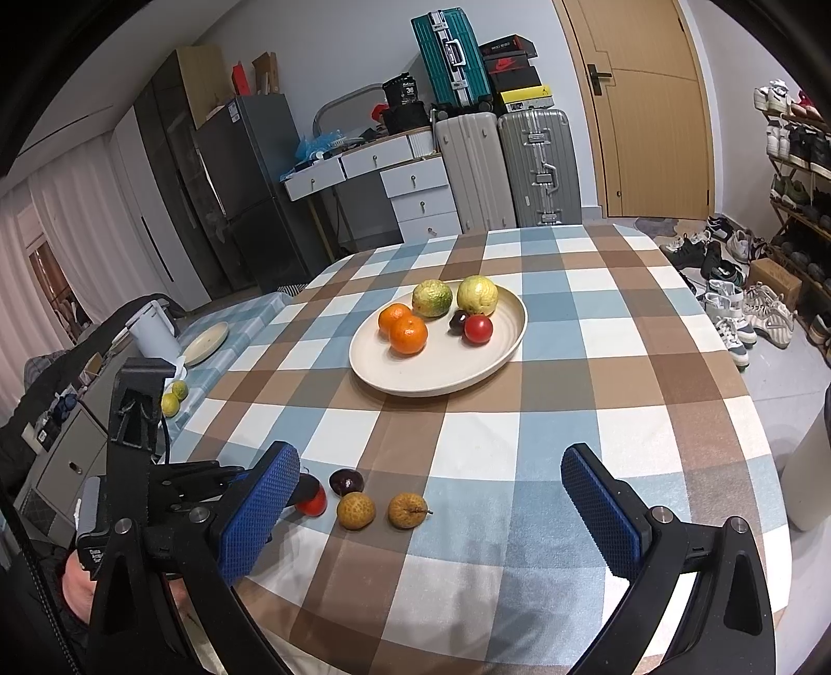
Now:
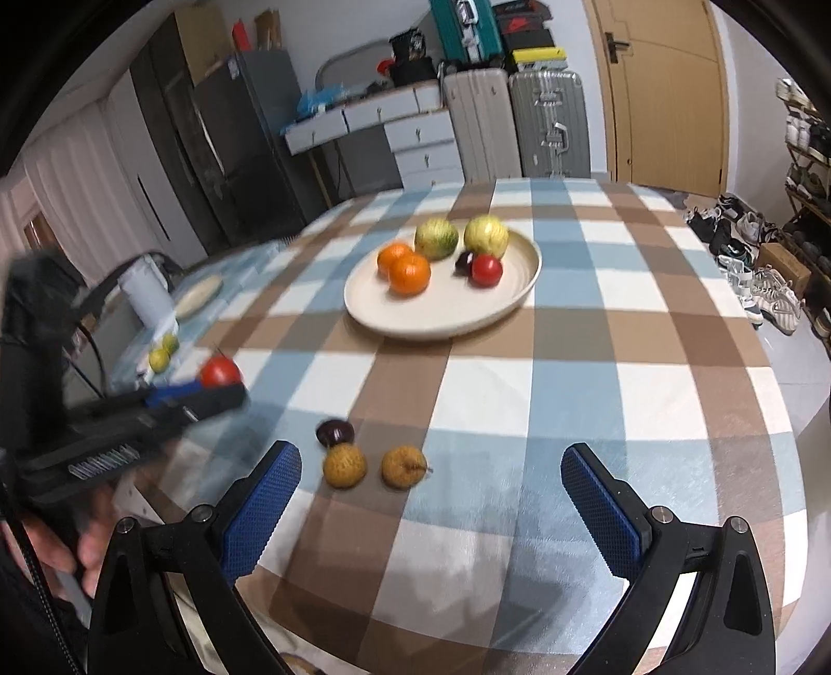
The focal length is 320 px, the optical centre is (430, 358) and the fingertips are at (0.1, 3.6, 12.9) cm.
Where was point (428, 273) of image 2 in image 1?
[425, 333]
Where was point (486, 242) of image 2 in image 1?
[477, 302]
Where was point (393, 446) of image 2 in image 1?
[398, 493]
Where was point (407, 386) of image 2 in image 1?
[408, 439]
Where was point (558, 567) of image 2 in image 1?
[544, 591]
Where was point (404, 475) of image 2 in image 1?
[407, 518]
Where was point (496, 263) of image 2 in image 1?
[487, 322]
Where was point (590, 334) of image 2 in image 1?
[573, 384]
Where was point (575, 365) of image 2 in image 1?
[559, 414]
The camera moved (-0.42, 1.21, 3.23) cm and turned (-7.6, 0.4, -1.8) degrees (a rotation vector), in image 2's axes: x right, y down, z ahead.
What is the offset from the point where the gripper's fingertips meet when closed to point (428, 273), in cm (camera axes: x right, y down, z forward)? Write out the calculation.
Same point in image 1: (425, 333)
Lens distortion: too large to triangulate
Depth ≈ 32.0 cm
Right of the camera ≈ -0.2 cm
Down from the camera ≈ -8.8 cm
From the fingertips = (right, down, depth) - fingertips = (-0.2, -8.8, 32.0) - (0.1, 3.6, 12.9) = (-0.3, -12.4, 19.1) cm
Between the fingers? no
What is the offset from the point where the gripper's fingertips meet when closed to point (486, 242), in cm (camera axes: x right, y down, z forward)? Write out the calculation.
Same point in image 1: (477, 302)
Lens distortion: too large to triangulate
Depth ≈ 31.9 cm
Right of the camera ≈ 6.0 cm
Down from the camera ≈ -12.4 cm
From the fingertips = (right, down, depth) - fingertips = (6.0, -12.4, 31.9) - (0.1, 3.6, 12.9) = (5.9, -16.0, 19.0) cm
Between the fingers? no
